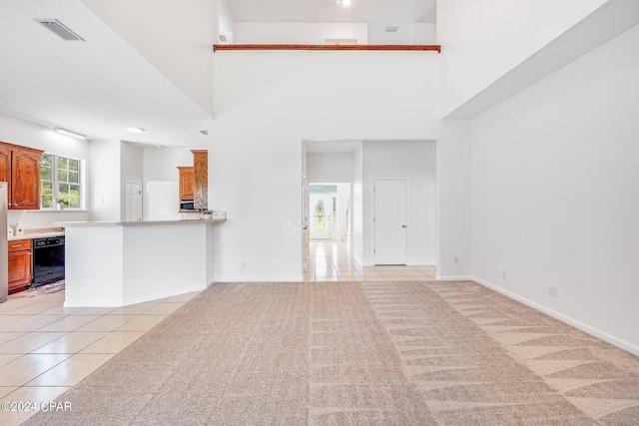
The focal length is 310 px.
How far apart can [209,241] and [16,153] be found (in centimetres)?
359

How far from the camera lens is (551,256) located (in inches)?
143

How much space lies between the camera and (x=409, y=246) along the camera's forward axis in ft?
23.4

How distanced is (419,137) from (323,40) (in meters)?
3.76

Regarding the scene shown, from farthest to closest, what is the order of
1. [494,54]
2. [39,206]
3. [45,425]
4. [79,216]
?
[79,216]
[39,206]
[494,54]
[45,425]

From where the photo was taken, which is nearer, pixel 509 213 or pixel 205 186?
pixel 509 213

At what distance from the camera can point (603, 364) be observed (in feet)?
8.23

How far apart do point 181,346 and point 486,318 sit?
3311 mm

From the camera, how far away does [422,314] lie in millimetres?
3729

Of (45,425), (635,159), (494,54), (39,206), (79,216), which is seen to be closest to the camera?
(45,425)

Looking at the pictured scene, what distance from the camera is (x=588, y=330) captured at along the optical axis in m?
3.11

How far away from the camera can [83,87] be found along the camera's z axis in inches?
152

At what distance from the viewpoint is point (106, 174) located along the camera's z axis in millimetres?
7020

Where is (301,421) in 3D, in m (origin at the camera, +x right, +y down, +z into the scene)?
(-0.11, 1.26, 1.86)

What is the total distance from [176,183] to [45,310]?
4.65 meters

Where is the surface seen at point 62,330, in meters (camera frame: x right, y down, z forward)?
(-2.77, 1.27, 3.32)

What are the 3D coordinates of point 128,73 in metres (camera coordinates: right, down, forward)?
(-2.18, -1.59, 3.51)

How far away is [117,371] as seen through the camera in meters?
2.44

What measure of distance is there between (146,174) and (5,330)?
527 centimetres

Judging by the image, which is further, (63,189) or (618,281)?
(63,189)

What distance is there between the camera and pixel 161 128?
586 cm

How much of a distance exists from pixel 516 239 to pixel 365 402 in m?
3.41

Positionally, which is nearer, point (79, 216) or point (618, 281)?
point (618, 281)
